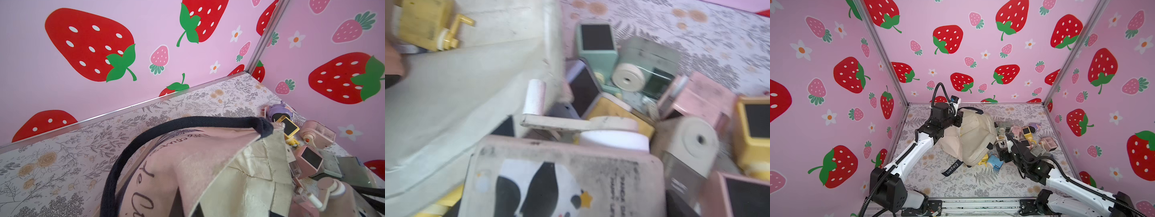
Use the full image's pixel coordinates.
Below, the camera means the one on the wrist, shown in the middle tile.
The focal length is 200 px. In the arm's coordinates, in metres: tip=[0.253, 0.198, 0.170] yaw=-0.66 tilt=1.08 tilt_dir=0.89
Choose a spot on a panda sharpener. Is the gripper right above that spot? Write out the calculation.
Panda sharpener: at (562, 204)
Where the gripper would land: (568, 206)
Offset right in the image ≈ -0.003 m
Offset up in the image ≈ -0.004 m
Image right, in the arm's axes = (cos(yaw), sin(yaw)) = (cos(-0.66), sin(-0.66)) = (0.790, -0.613)
Image up, in the arm's axes = (-sin(yaw), cos(yaw)) = (0.613, 0.790)
Move = offset right × image right + offset up × image up = -0.003 × (0.790, -0.613) + (-0.004) × (0.613, 0.790) = (-0.005, -0.001) m
Goal = tip + move = (0.253, 0.198) + (-0.005, -0.001) = (0.248, 0.197) m
Distance to move = √((-0.005)² + (-0.001)²) = 0.005 m
Lined up (within 0.02 m)? 0.005 < 0.02, so yes
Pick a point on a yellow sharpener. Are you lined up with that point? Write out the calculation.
Yellow sharpener: at (425, 15)
Where the gripper would land: (568, 206)
Offset right in the image ≈ -0.210 m
Offset up in the image ≈ 0.242 m
Image right, in the arm's axes = (cos(yaw), sin(yaw)) = (cos(-0.66), sin(-0.66)) = (0.790, -0.613)
Image up, in the arm's axes = (-sin(yaw), cos(yaw)) = (0.613, 0.790)
Move = offset right × image right + offset up × image up = -0.210 × (0.790, -0.613) + 0.242 × (0.613, 0.790) = (-0.018, 0.320) m
Goal = tip + move = (0.253, 0.198) + (-0.018, 0.320) = (0.235, 0.518) m
Distance to move = √((-0.018)² + 0.320²) = 0.321 m
Lined up (within 0.02 m)? 0.321 ≥ 0.02, so no
